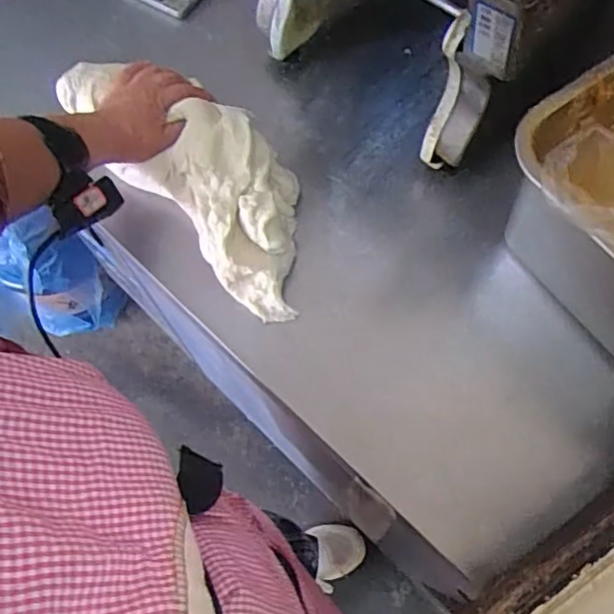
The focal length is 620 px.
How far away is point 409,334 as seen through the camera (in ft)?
1.994

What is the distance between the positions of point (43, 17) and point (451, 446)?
78.1cm

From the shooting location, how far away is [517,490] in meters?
0.534

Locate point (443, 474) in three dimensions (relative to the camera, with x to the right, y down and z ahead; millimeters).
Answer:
(121, 149, 545)

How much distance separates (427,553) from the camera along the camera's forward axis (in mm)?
1080

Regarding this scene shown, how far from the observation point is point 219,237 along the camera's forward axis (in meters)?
0.580

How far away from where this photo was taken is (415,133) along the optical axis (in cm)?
67.9

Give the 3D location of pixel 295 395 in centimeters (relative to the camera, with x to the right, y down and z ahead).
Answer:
(-1.1, 8.3, 57.3)

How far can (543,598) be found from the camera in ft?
1.079

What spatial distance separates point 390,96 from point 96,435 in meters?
0.544

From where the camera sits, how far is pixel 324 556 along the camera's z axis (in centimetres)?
120.2

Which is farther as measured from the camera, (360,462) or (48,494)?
(360,462)

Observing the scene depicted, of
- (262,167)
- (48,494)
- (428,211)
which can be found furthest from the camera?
(428,211)

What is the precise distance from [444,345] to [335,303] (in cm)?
11.5

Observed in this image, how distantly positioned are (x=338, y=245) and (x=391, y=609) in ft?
2.821

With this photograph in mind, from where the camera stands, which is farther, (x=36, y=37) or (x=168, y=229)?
(x=36, y=37)

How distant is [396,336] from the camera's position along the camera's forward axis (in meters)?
0.607

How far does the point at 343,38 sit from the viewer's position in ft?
2.401

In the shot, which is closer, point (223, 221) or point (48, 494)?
point (48, 494)

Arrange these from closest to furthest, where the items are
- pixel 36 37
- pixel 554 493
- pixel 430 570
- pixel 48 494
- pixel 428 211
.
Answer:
pixel 48 494 < pixel 554 493 < pixel 428 211 < pixel 36 37 < pixel 430 570

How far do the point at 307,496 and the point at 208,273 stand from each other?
75.8 centimetres

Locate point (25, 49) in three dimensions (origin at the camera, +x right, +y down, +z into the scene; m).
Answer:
(-0.383, -0.351, 0.847)

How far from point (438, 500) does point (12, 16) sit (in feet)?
2.818
